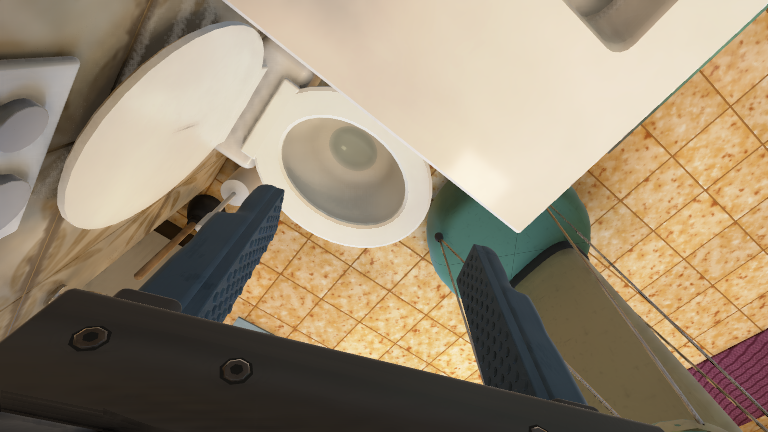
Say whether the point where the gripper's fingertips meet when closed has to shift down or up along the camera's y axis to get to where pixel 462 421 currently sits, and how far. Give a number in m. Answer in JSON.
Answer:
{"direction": "down", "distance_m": 0.024}

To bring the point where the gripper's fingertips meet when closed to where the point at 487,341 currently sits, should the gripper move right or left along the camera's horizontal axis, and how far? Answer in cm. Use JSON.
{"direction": "right", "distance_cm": 3.7}

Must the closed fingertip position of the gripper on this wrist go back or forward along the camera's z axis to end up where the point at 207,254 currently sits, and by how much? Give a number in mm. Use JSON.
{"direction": "back", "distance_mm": 58}

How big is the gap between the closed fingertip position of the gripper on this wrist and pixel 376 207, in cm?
87.2

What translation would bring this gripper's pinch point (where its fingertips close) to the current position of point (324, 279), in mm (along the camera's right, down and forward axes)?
(-239, 251, 1345)

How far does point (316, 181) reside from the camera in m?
1.02

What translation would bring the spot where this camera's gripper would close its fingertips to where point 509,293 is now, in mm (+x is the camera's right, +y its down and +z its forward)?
(46, 17, -29)

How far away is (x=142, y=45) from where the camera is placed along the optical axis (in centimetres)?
41.2

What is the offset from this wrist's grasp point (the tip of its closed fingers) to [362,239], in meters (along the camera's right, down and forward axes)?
(-0.051, 0.051, 0.780)

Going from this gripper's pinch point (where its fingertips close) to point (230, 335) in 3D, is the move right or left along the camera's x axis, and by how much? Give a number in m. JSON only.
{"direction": "left", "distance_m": 0.021}

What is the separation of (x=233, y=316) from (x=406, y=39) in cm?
156.1

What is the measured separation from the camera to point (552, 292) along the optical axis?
104.2 cm

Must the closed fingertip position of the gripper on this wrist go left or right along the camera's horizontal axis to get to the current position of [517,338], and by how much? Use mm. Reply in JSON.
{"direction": "right", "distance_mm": 42}

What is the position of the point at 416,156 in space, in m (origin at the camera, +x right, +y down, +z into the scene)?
(0.074, -0.136, 0.836)

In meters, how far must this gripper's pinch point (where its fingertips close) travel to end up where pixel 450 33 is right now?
0.23

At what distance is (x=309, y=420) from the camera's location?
0.169 feet

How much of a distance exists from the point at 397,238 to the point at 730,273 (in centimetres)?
145.2

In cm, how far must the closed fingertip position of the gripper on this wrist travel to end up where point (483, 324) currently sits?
5.5

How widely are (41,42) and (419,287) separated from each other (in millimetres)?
1357

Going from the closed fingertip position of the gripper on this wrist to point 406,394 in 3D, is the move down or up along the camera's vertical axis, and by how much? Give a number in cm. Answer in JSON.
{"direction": "down", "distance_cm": 2.1}
